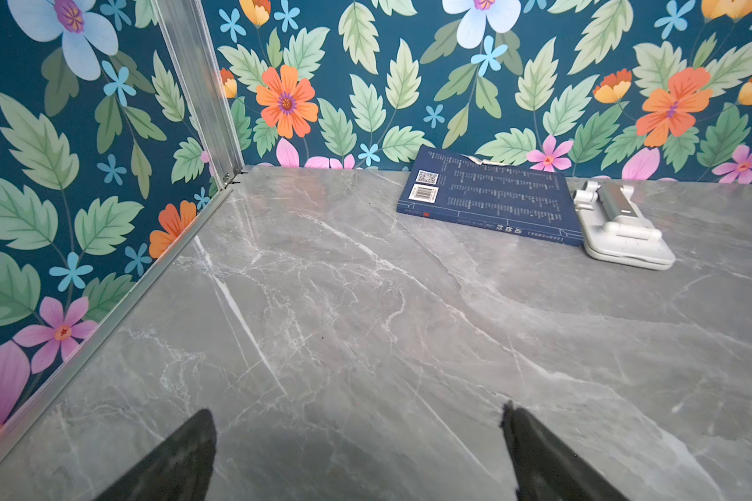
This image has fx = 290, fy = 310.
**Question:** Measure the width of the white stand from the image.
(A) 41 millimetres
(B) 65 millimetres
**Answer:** B

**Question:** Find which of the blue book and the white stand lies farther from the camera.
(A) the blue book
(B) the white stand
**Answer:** A

